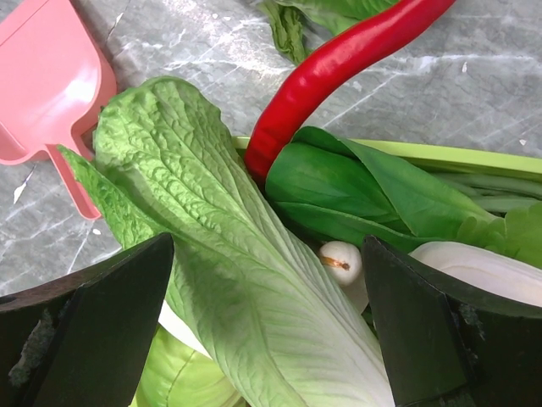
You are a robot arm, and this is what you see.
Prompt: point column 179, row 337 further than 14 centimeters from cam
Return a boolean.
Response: True

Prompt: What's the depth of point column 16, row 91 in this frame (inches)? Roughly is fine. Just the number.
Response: 12

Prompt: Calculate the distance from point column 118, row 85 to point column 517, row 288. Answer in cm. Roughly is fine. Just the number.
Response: 32

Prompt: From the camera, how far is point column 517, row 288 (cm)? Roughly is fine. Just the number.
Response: 15

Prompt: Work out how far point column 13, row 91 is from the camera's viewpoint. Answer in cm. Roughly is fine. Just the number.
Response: 31

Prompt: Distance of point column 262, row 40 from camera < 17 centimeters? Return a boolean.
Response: False

